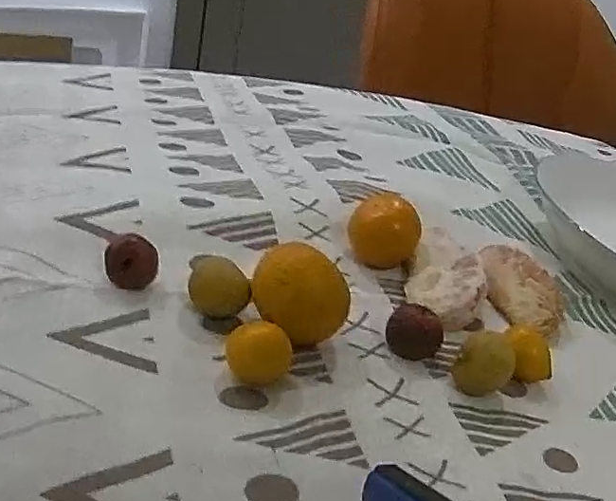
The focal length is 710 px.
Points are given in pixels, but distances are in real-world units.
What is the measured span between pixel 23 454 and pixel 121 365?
0.061 metres

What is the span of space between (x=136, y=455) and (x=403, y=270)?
19.6 cm

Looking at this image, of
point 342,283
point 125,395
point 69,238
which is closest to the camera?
point 125,395

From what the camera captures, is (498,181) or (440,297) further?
(498,181)

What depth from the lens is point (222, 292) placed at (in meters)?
0.295

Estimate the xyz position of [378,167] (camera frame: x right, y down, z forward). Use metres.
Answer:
(0.050, -0.057, 0.489)

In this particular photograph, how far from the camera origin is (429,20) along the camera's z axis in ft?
2.867

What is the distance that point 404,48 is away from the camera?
83.5 centimetres

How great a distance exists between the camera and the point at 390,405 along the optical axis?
27.7cm

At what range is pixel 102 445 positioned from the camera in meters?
0.220

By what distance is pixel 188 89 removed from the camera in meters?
0.565

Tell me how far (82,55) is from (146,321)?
1561mm

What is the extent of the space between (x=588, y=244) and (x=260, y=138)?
0.766 ft

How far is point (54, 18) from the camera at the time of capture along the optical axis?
1.610 meters

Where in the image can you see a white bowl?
[615, 231]

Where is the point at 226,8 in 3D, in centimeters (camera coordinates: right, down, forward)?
(-18.5, -62.1, 173.2)

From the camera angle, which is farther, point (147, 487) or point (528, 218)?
point (528, 218)

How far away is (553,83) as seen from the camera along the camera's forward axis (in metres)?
0.979
